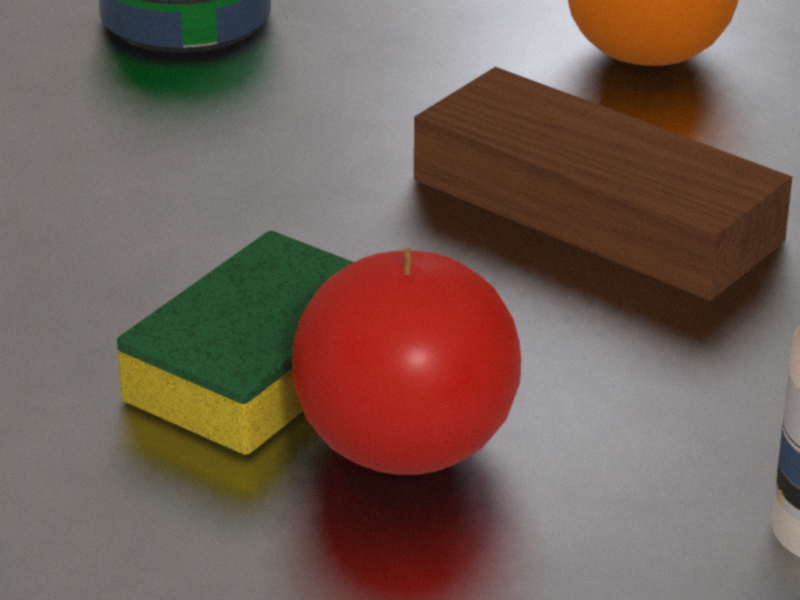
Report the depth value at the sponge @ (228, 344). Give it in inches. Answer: 36.0 in
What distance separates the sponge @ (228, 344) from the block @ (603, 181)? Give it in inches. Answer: 7.5 in
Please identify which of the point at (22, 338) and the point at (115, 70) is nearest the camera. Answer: the point at (22, 338)
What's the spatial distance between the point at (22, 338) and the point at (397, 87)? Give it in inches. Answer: 10.2 in
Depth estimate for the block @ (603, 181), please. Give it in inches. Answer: 39.8 in
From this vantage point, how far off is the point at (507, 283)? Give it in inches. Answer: 39.6 in
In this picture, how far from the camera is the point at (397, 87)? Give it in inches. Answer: 45.1 in
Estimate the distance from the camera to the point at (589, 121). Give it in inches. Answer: 41.5 in
